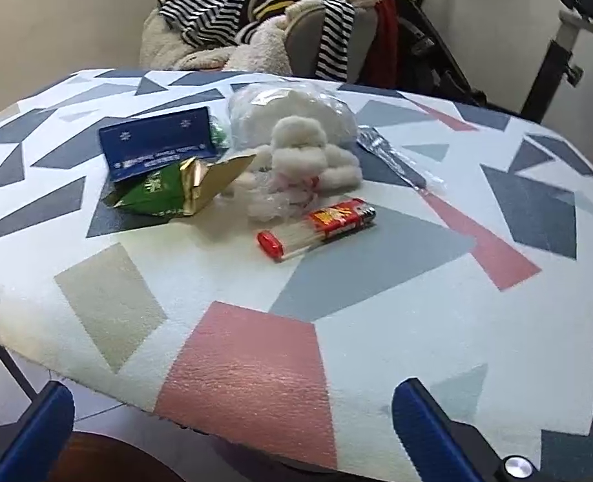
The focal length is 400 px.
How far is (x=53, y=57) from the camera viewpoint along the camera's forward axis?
95.8 centimetres

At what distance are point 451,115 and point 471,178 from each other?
0.209m

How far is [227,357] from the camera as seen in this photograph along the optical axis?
0.587 ft

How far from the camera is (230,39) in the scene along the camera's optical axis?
924 millimetres

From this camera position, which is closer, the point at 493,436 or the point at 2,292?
the point at 493,436

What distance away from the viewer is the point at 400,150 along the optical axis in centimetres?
38.7

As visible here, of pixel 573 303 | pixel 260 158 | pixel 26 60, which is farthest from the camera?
pixel 26 60

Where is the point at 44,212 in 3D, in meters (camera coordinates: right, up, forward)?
(-0.201, 0.027, 0.274)

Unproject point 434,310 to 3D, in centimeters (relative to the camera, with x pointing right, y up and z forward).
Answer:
(7.7, -3.7, 21.0)

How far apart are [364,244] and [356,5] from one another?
79.4 centimetres

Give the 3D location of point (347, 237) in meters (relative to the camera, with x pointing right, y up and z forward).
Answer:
(0.033, 0.003, 0.260)

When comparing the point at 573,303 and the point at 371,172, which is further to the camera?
the point at 371,172

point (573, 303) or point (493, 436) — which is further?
point (573, 303)

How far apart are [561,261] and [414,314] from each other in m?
0.150

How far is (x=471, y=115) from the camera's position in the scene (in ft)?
1.760

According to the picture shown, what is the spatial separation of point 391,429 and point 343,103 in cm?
25.1

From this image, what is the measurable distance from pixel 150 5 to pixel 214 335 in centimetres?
123.6

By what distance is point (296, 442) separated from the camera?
15.3cm

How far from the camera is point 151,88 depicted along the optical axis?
57.5 centimetres

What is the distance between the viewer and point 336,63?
81.2cm

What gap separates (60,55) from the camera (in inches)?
38.16

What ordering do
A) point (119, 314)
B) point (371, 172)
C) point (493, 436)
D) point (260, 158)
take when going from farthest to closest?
1. point (371, 172)
2. point (260, 158)
3. point (119, 314)
4. point (493, 436)

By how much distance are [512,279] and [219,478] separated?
550 millimetres
